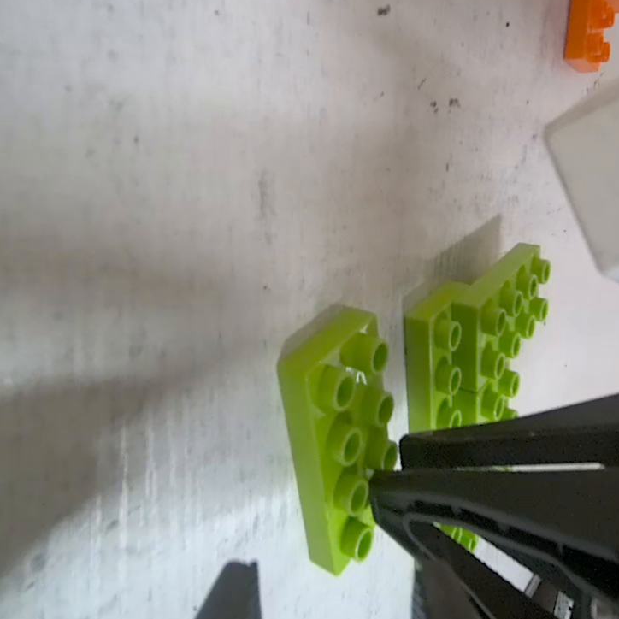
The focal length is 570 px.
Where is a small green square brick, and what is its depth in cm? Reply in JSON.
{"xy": [338, 403], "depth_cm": 14.2}
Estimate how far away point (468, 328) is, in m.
0.191
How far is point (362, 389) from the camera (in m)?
0.154
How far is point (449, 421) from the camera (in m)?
0.194
